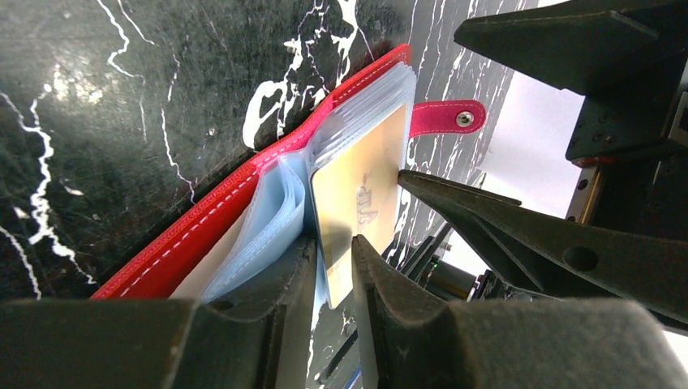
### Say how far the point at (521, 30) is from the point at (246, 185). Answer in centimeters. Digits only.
14.2

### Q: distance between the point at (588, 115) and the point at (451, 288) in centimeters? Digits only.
29.1

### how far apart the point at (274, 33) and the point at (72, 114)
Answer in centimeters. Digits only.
5.4

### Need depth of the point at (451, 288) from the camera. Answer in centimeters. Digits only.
42.4

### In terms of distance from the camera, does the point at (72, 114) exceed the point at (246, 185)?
No

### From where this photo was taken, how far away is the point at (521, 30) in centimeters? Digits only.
15.6

